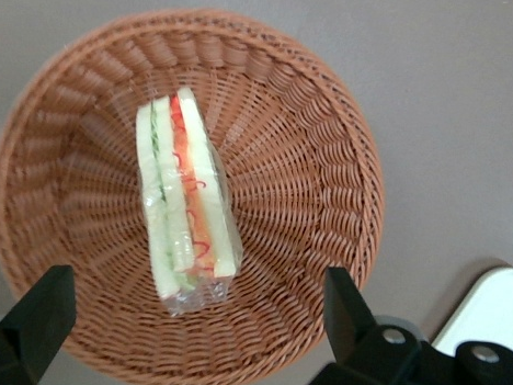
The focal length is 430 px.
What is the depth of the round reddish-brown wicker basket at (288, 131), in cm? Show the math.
True span ~ 28.6 cm
Opposite edges: (68, 350), (302, 47)
Span in the image = sqrt((302 - 68)**2 + (350 - 47)**2) = 383 px
Depth = focal length * true span / span in the image = 430 * 28.6 / 383 = 32.1 cm
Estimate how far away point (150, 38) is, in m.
0.309
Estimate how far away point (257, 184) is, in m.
0.353
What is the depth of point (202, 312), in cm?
36.8
